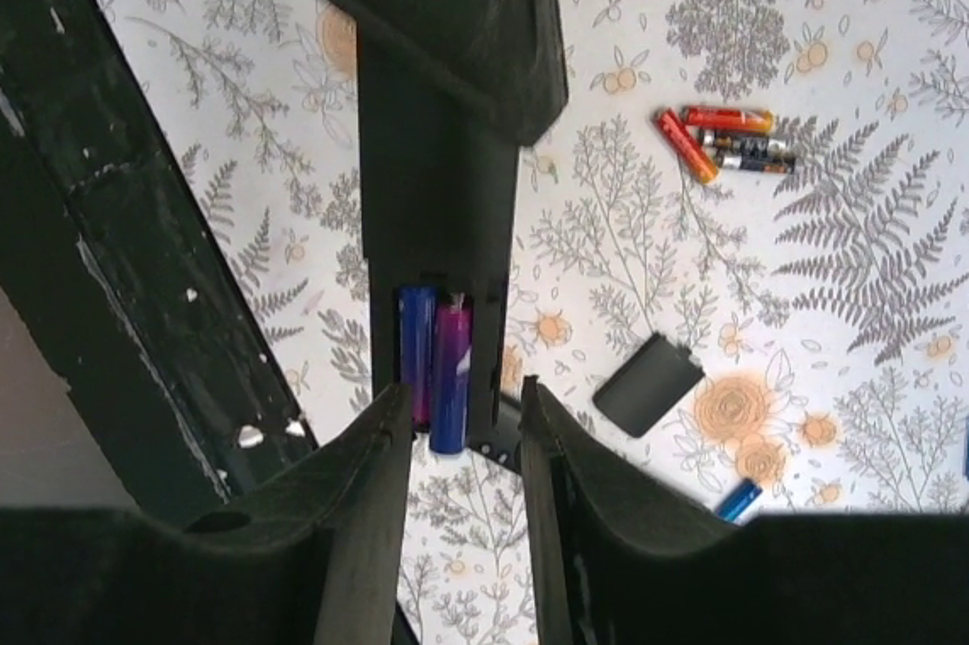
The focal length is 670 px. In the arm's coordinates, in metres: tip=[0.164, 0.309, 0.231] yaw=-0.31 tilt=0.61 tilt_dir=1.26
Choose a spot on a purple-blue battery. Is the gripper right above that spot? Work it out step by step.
Purple-blue battery: at (455, 314)
Going straight down, the gripper lands at: (467, 349)
Offset right in the image ≈ -0.003 m
Offset up in the image ≈ 0.010 m
Image right, in the arm's axes = (cos(yaw), sin(yaw)) = (cos(-0.31), sin(-0.31)) = (0.952, -0.305)
Image up, in the arm's axes = (-sin(yaw), cos(yaw)) = (0.305, 0.952)
Move = offset right × image right + offset up × image up = -0.003 × (0.952, -0.305) + 0.010 × (0.305, 0.952) = (0.000, 0.010) m
New position = tip + move = (0.164, 0.309) + (0.000, 0.010) = (0.164, 0.319) m
Length of the move = √(0.000² + 0.010²) = 0.010 m
Lined up (within 0.02 m)? 0.010 < 0.02, so yes
